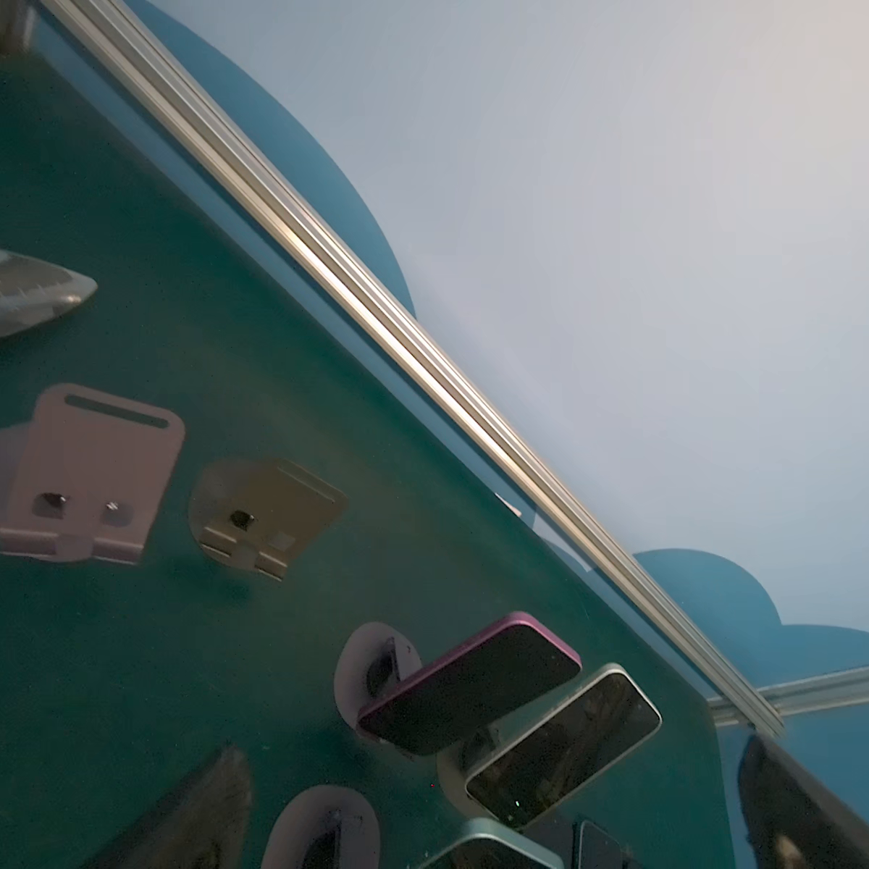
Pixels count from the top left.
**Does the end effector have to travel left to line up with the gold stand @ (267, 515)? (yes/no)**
Yes

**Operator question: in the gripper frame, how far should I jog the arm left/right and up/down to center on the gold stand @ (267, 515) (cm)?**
Left by 13.7 cm / down by 6.3 cm

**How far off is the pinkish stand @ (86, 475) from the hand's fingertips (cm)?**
25.3 cm

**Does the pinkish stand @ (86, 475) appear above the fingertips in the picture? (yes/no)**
Yes

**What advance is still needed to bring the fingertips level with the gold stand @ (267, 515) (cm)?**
20.1 cm

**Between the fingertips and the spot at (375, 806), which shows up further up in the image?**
The fingertips

